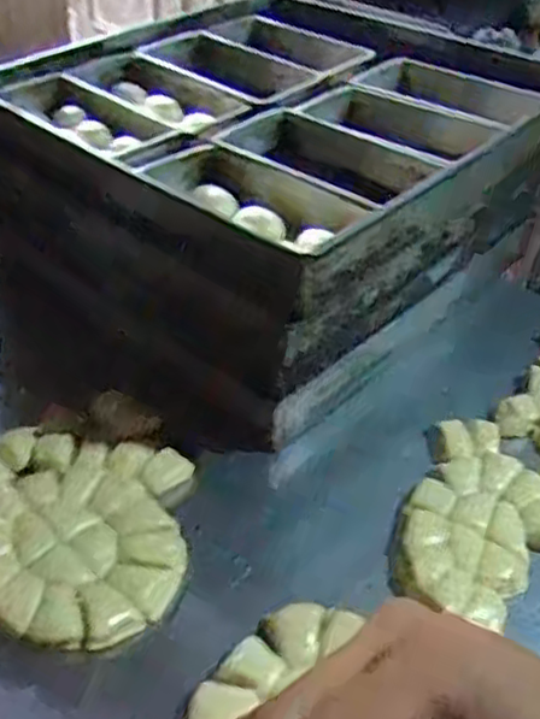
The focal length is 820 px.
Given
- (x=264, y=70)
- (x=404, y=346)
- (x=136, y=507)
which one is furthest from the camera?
(x=264, y=70)

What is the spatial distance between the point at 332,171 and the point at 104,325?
0.268 m

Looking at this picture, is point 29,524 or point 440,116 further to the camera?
point 440,116

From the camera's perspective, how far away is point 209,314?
667 mm

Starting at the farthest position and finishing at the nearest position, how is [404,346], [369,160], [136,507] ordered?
[404,346] → [369,160] → [136,507]

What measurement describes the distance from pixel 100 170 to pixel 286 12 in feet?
1.494

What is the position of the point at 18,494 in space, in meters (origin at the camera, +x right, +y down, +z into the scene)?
(-0.197, 0.106, 0.662)

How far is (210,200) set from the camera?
694 millimetres

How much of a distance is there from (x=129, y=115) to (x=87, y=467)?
33.8 cm

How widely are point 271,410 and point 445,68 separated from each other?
0.432 metres

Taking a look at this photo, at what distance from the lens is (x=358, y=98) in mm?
819

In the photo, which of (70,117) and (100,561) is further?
(70,117)

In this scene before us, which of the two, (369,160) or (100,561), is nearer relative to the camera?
(100,561)

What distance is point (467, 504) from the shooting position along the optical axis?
2.171 ft

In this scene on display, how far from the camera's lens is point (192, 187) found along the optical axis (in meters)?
0.699

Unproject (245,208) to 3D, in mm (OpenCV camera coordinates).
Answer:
(-20, -123, 669)

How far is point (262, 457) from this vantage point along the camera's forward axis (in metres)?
0.719

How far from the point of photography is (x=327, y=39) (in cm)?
94.4

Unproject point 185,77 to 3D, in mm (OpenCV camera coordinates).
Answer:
(-87, -290, 842)

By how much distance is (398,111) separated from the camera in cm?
81.5

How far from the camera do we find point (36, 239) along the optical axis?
2.750 feet

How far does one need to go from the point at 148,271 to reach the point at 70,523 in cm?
21.0

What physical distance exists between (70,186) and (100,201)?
5.1 cm
